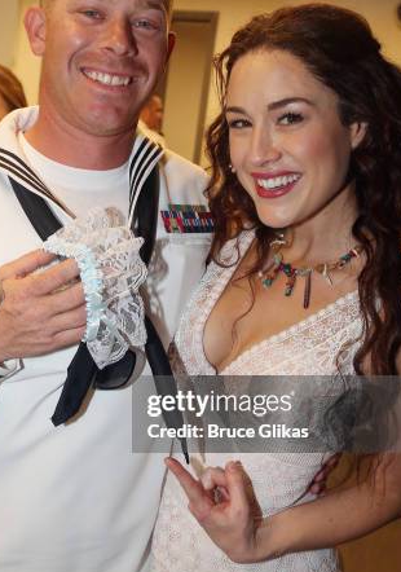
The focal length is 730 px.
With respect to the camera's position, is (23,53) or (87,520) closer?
(87,520)

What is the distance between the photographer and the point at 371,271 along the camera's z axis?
156 cm

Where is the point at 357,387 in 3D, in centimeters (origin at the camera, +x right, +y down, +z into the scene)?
(32, 21, 152)

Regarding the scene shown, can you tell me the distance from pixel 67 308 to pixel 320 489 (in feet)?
2.40

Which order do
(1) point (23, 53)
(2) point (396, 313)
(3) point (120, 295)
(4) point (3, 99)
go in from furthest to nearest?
(1) point (23, 53) > (4) point (3, 99) > (2) point (396, 313) > (3) point (120, 295)

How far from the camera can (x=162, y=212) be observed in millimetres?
1708

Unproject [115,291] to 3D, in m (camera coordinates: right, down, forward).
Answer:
(-0.14, 0.01, 1.23)

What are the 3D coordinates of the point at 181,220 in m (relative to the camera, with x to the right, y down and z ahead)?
(-0.04, -0.16, 1.73)

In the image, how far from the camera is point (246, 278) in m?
1.77

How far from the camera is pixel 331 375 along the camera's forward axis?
1.50 metres

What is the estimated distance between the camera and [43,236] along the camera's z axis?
1448 millimetres

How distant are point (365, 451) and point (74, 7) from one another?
1167mm

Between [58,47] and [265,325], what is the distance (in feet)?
2.59

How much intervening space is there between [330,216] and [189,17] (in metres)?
6.16

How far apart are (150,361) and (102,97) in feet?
1.99

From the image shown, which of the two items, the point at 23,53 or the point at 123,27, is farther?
the point at 23,53

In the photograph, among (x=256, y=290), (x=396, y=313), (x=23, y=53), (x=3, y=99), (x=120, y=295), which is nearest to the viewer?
(x=120, y=295)

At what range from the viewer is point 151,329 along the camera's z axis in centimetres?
146

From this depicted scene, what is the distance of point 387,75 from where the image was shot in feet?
5.35

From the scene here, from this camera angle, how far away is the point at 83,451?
59.6 inches

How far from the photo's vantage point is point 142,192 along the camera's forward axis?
169cm

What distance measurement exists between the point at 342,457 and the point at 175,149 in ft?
23.5
